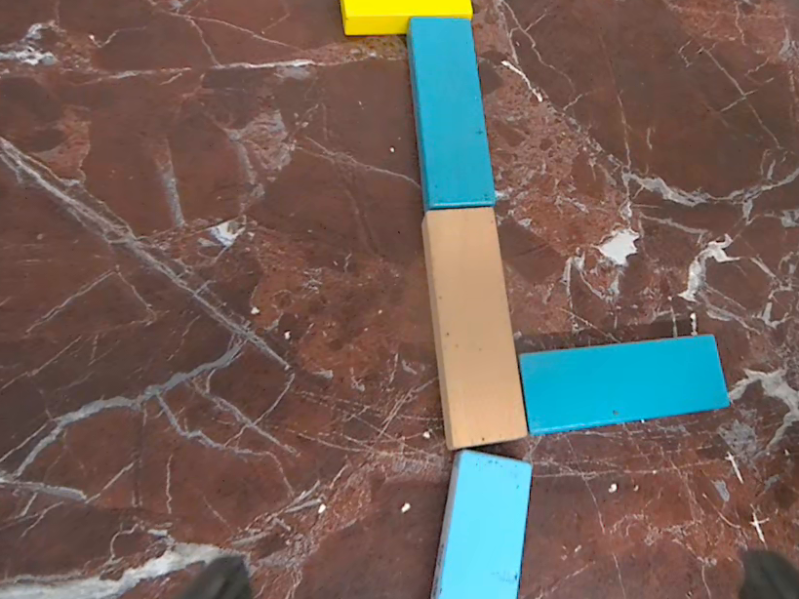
true width of the tan block at (482, 396): 0.031 metres
